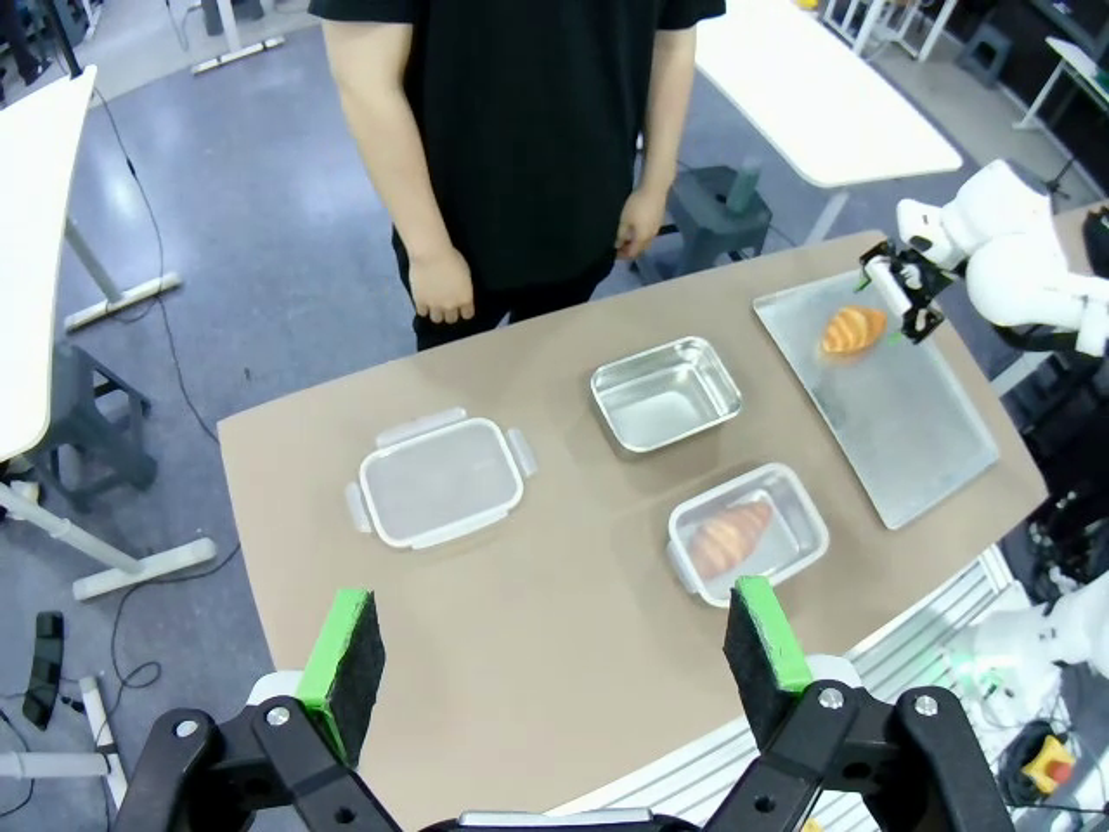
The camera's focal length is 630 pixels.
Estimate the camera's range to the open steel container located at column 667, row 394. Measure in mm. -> 859 mm
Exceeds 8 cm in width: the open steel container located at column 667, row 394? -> yes
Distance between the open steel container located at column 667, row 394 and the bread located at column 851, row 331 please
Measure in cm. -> 32.2 cm
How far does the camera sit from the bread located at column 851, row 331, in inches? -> 35.2 in
